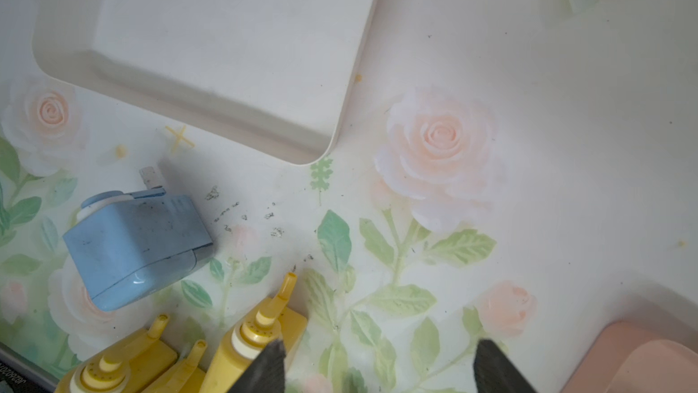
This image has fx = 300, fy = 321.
To lose sight of the light-blue pencil sharpener near (137, 239) as quickly as possible by panning, which way should the camera go, left or right?

right

Is the pixel column number of the light-blue pencil sharpener near (137, 239) higher than that of the image's centre column?

no

